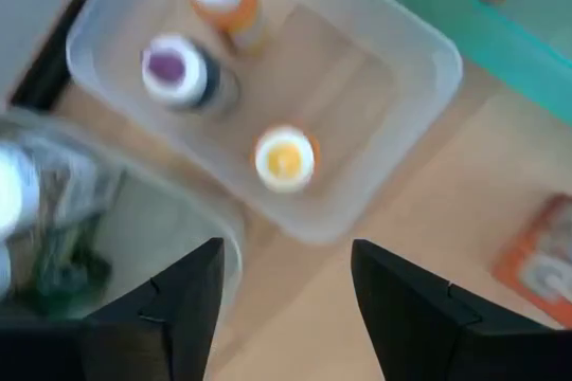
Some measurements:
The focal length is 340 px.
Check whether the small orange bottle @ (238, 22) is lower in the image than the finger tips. No.
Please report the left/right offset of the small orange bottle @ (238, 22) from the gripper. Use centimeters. 1.9 cm left, more or less.
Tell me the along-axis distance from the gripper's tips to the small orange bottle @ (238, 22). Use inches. That'd be 3.8 in.
